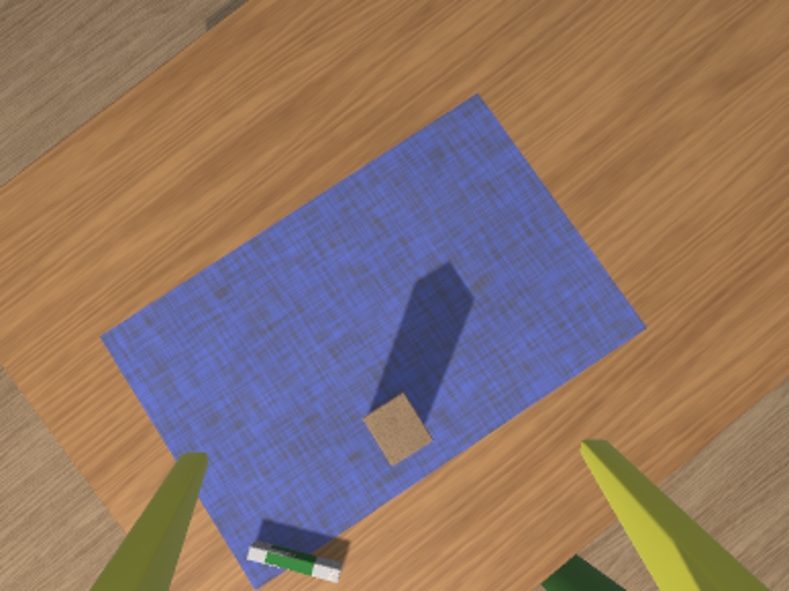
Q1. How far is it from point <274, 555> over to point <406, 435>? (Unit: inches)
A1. Approximately 7.3 inches.

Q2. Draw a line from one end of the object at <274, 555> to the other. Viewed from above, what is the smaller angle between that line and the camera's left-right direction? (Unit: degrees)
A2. Approximately 14 deg.

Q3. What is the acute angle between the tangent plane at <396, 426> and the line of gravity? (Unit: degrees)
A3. Approximately 90 deg.

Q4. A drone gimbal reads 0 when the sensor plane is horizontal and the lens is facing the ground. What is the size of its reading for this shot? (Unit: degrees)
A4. Approximately 10 deg.

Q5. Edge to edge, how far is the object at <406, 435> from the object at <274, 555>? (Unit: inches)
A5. Approximately 3.9 inches.

